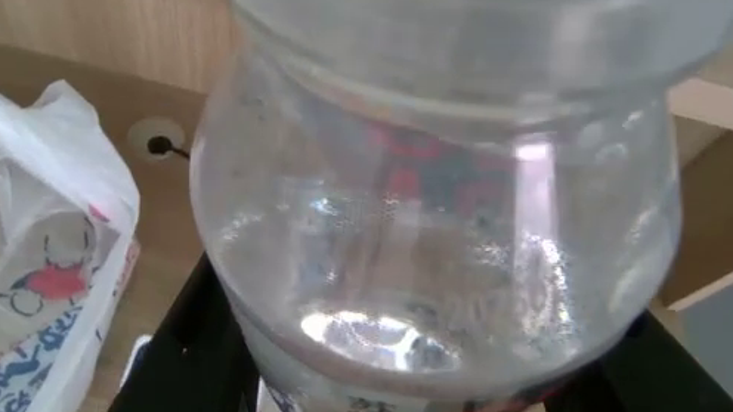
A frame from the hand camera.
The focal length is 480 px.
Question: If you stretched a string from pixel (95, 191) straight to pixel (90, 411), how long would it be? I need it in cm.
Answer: 17.1

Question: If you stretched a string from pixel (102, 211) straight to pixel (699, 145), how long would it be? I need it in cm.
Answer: 51.6

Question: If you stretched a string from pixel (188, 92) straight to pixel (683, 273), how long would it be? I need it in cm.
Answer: 54.0

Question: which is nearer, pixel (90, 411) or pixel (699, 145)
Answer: pixel (90, 411)

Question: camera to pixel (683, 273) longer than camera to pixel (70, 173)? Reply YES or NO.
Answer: YES

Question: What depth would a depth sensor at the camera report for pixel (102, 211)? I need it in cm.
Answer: 38.6

